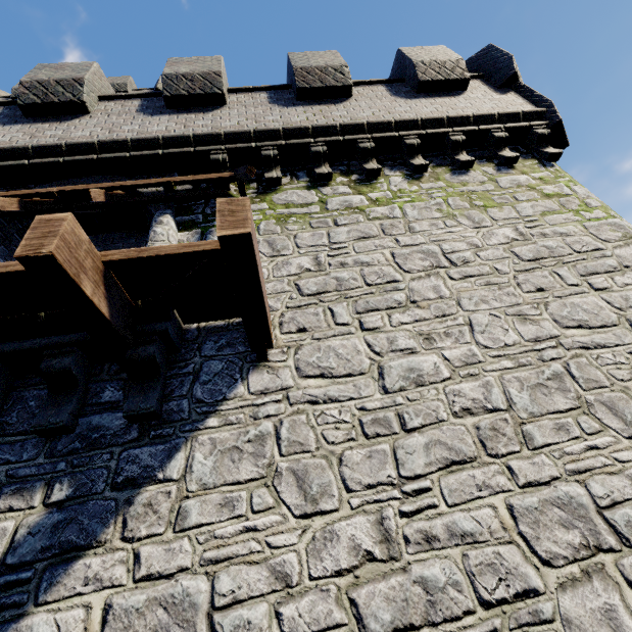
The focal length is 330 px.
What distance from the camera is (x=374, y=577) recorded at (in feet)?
8.95

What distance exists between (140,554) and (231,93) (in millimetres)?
9245

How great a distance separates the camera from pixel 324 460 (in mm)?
3291

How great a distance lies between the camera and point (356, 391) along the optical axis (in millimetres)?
3749

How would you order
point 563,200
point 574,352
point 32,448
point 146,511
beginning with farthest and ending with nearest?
point 563,200, point 574,352, point 32,448, point 146,511

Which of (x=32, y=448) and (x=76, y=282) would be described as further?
(x=32, y=448)

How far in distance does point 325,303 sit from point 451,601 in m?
3.28

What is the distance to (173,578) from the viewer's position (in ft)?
8.96

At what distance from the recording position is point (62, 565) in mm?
2790

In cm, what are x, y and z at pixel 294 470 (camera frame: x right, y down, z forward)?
(-21, 153, 324)

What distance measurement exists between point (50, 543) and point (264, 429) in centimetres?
204

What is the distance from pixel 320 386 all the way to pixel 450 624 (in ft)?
7.40

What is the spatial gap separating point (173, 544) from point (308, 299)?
120 inches

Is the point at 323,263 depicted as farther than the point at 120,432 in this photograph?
Yes

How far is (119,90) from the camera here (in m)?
19.5

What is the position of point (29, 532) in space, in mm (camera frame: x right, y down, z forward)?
(-2551, 1927, 2934)

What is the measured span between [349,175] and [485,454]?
5532mm

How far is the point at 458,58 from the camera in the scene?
820cm

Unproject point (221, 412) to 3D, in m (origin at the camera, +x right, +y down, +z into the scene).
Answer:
(-1.04, 1.07, 3.60)

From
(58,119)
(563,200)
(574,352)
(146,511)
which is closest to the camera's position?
(146,511)

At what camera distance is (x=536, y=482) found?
3162 millimetres

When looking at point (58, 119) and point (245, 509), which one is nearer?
point (245, 509)

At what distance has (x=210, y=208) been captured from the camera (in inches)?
234
